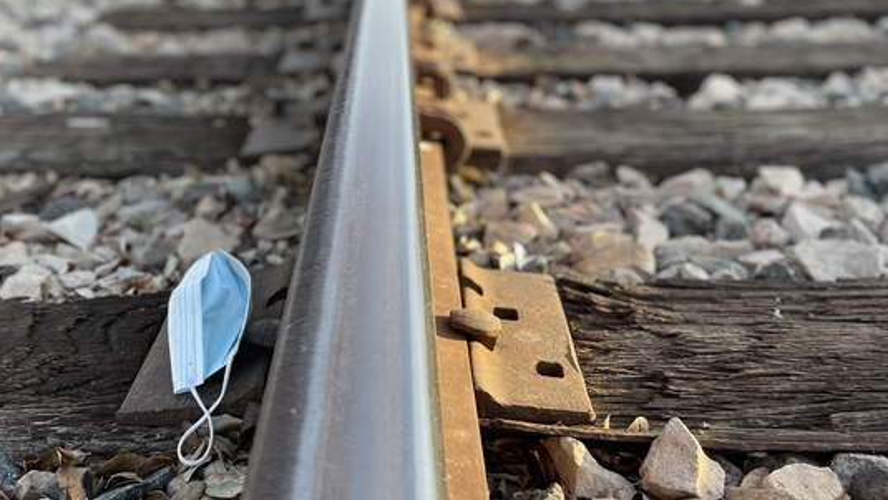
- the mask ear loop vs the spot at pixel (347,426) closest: spot at pixel (347,426)
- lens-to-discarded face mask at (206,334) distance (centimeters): 104.5
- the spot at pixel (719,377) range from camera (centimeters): 103.7
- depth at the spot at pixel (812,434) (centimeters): 97.5
